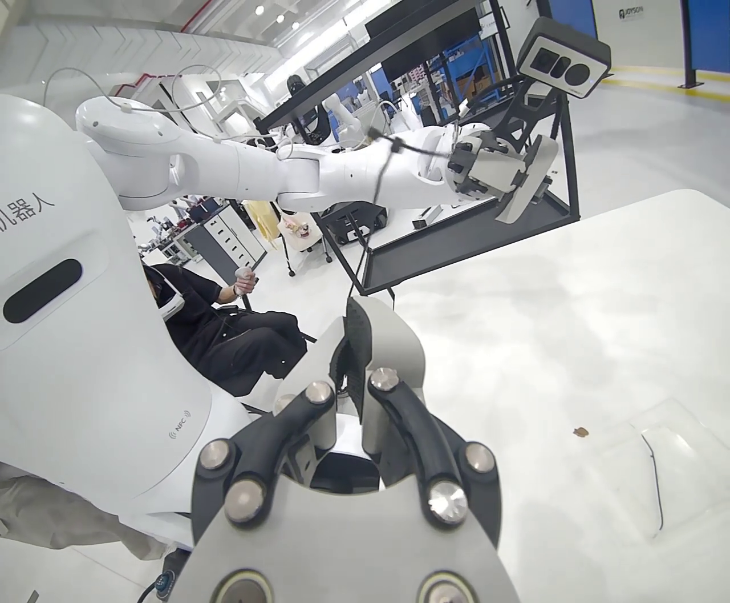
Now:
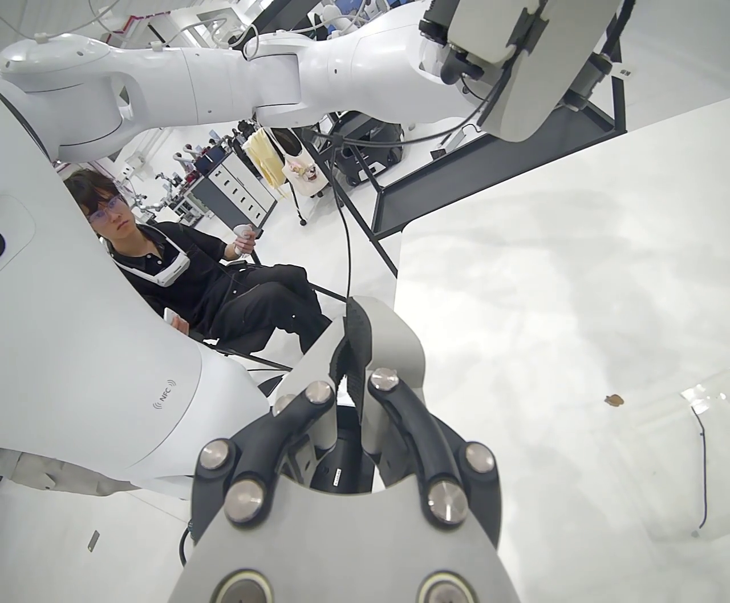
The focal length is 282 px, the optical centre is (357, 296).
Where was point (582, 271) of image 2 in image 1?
[548, 327]
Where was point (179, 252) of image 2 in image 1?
[175, 293]
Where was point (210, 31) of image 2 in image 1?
[217, 97]
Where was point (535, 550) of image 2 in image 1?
[526, 563]
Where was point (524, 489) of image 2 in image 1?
[513, 510]
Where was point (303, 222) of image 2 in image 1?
[292, 274]
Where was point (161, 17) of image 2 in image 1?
[173, 79]
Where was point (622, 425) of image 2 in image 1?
[588, 451]
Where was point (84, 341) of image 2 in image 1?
[123, 365]
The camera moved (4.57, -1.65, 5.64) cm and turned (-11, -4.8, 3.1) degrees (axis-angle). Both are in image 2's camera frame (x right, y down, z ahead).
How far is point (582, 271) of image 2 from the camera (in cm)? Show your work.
In image 1: (548, 327)
Lens distortion: too large to triangulate
Estimated depth ≈ 31.6 cm
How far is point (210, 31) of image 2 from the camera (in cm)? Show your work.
In image 1: (217, 97)
Lens distortion: too large to triangulate
Estimated depth ≈ 343.7 cm
